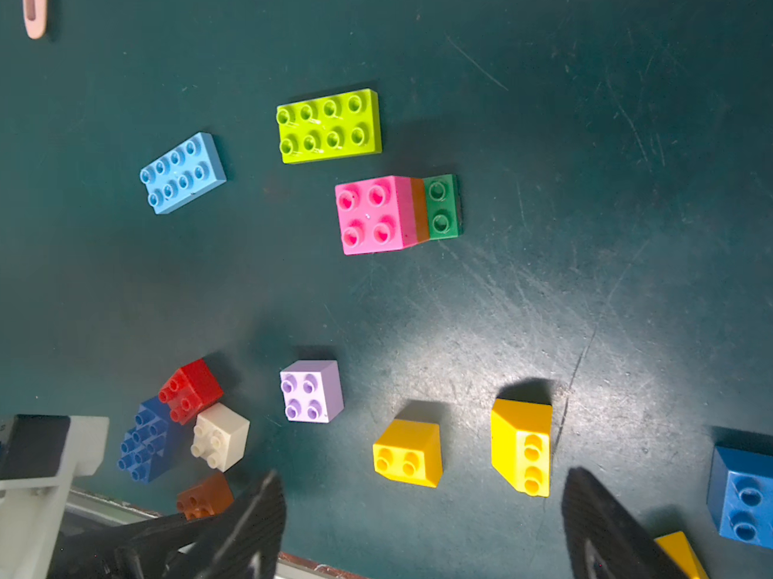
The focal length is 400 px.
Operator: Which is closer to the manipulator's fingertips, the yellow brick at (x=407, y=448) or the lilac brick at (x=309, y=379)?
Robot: yellow brick
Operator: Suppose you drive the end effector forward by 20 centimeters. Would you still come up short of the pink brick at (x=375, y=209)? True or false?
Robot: false
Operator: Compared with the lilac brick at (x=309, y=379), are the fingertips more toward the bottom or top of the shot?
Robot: bottom
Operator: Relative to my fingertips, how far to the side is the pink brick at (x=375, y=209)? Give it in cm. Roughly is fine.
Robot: 2 left
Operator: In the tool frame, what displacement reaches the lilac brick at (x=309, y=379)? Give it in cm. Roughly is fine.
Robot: 7 left / 8 down / 13 forward
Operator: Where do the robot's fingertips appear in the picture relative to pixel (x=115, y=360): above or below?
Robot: below
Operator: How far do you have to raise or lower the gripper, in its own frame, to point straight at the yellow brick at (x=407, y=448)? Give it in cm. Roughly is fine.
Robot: 9 down
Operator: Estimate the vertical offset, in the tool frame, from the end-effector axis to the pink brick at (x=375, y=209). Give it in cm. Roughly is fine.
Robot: 3 up
